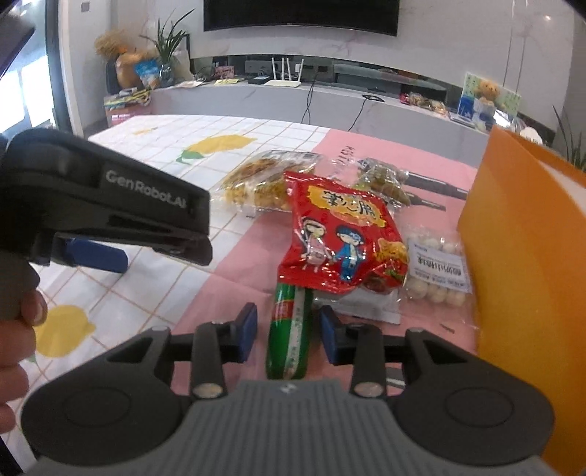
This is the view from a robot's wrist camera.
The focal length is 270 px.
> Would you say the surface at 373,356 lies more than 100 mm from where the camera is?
No.
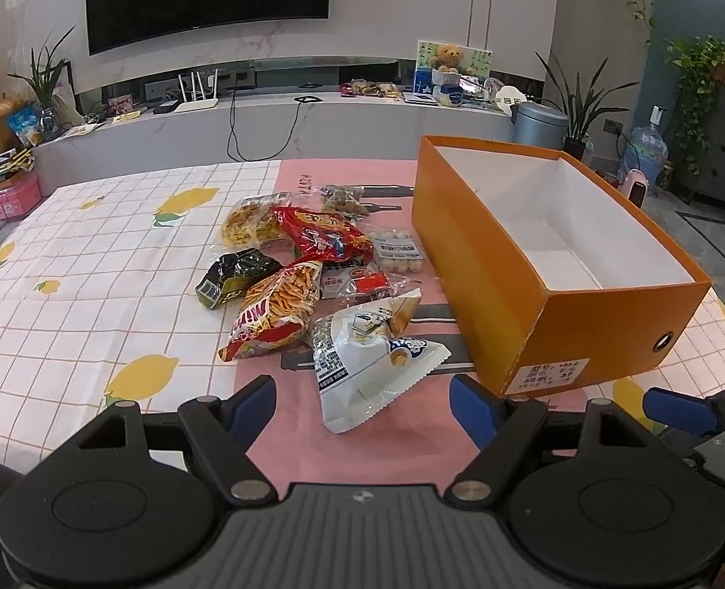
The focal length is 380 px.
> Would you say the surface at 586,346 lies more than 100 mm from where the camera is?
Yes.
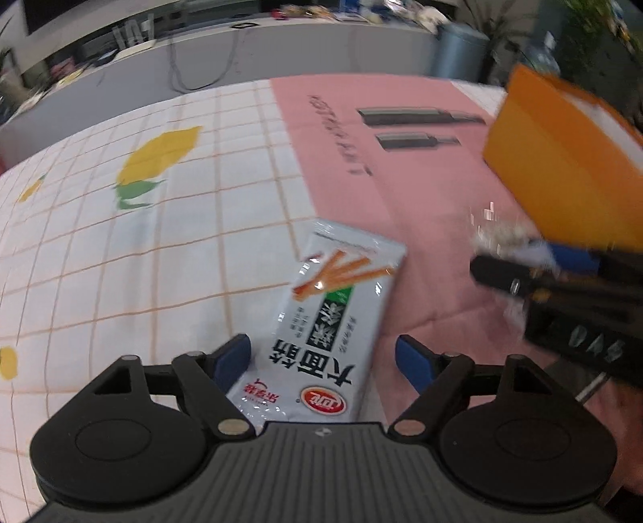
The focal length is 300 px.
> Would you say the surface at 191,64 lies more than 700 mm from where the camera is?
Yes.
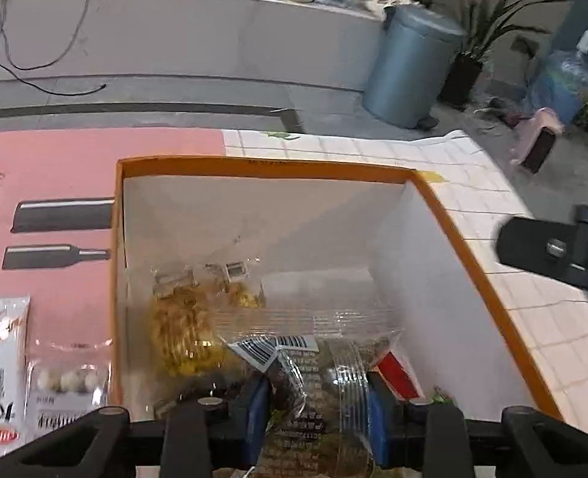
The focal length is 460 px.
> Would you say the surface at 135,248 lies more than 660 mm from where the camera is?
No.
